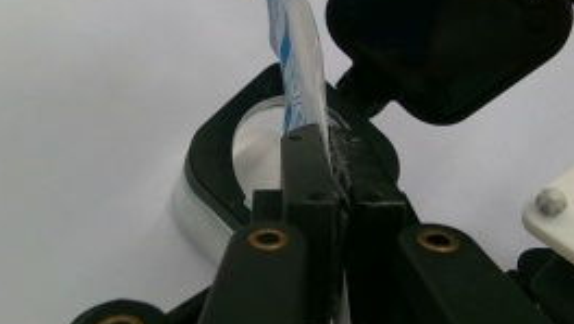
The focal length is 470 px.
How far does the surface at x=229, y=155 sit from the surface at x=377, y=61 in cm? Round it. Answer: approximately 7 cm
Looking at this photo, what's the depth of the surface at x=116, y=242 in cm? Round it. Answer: approximately 23 cm
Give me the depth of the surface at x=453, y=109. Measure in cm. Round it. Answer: approximately 19 cm
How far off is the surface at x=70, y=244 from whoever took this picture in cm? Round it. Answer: approximately 23 cm
